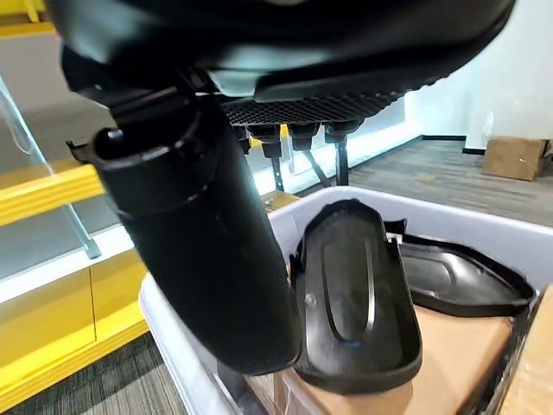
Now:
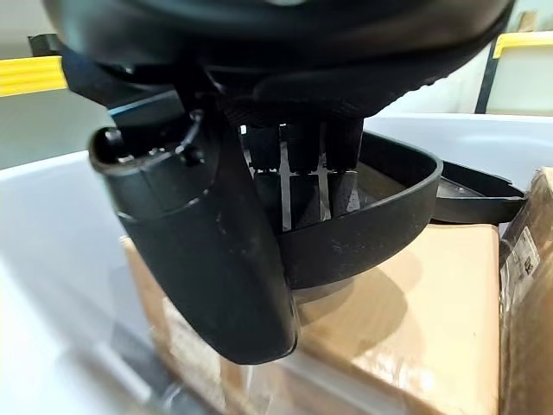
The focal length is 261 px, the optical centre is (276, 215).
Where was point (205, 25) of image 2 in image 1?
on the gripper
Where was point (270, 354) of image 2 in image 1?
on the gripper
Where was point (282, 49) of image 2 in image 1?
on the gripper
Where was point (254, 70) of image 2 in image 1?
on the gripper
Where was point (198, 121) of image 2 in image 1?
on the gripper
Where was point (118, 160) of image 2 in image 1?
on the gripper
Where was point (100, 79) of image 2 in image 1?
on the gripper
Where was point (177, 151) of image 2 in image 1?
on the gripper
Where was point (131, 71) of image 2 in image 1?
on the gripper
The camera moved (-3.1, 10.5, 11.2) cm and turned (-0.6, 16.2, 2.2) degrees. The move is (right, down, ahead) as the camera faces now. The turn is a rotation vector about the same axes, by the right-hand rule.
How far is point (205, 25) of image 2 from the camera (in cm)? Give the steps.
In image 1: it moves with the camera, so can't triangulate
Depth ≈ 4.2 cm
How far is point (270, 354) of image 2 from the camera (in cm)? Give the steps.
In image 1: it moves with the camera, so can't triangulate
Depth ≈ 7.9 cm
